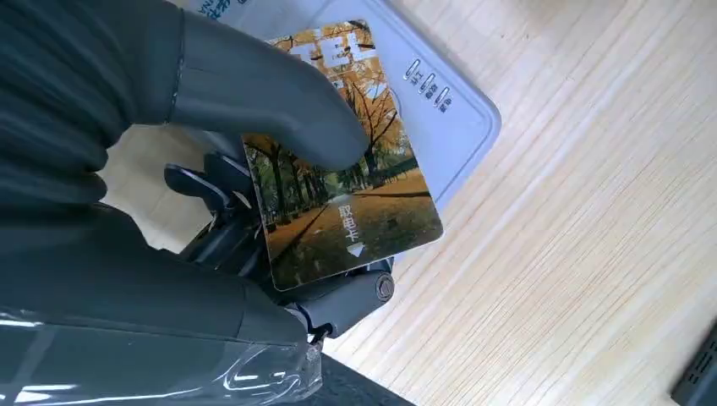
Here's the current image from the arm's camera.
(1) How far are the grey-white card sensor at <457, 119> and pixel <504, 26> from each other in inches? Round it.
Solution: 2
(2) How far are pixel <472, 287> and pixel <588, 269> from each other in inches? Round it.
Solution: 3
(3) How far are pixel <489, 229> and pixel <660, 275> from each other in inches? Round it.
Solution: 5
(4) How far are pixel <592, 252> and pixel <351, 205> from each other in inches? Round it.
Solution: 6
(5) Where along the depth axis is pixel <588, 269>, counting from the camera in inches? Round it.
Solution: 8
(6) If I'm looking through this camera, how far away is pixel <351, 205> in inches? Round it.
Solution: 5
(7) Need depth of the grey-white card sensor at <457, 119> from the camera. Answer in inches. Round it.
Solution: 6
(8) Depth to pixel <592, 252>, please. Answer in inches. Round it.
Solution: 8
